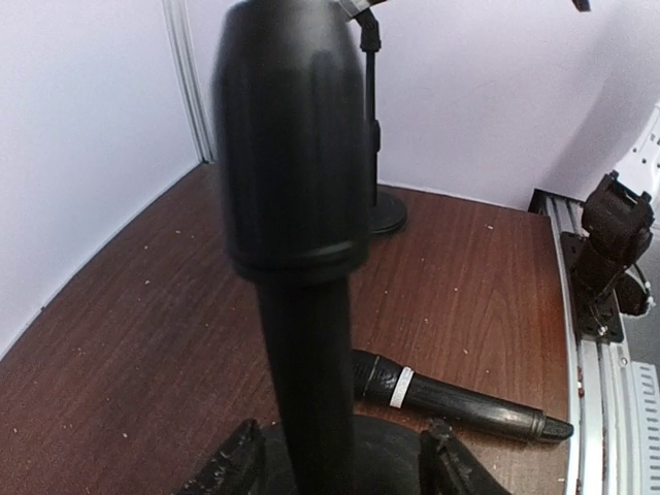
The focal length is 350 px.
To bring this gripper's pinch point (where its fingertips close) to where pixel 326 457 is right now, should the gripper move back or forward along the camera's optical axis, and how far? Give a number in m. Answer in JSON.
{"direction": "back", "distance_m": 0.029}

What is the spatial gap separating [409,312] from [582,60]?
1.527 feet

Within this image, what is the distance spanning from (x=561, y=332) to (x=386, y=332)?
20.9 centimetres

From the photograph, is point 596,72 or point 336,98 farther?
point 596,72

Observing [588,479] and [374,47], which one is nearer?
[588,479]

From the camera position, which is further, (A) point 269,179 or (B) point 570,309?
(B) point 570,309

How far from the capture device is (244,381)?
1.072ft

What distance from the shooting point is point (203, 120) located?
2.278ft

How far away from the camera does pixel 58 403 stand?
0.293 meters

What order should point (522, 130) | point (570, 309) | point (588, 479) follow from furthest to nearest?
1. point (522, 130)
2. point (570, 309)
3. point (588, 479)

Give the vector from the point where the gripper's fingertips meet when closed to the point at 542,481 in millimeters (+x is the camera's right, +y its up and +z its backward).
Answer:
(179, -144, -134)

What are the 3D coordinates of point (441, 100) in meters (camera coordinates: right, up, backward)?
(0.169, 0.258, -0.515)

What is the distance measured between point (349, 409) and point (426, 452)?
29 mm

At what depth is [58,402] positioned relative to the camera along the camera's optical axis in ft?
0.968

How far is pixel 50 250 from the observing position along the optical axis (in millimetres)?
434

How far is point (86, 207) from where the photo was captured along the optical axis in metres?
0.491

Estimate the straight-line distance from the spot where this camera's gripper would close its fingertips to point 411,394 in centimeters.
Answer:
20.1

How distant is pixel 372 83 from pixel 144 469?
0.484 meters

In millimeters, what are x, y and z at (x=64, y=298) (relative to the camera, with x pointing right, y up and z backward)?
(-426, -63, -421)

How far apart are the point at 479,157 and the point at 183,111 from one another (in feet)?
2.000

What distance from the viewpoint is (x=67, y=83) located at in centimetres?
39.2

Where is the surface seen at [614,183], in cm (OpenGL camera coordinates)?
(30.3, 8.2, -29.4)

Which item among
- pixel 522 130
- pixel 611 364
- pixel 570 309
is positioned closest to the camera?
pixel 611 364

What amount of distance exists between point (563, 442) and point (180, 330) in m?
0.427

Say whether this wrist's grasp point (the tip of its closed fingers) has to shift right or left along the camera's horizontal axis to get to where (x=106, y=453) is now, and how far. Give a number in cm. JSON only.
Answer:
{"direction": "left", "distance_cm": 23.5}

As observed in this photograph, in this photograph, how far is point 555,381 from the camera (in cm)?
29.9

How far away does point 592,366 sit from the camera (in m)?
0.301
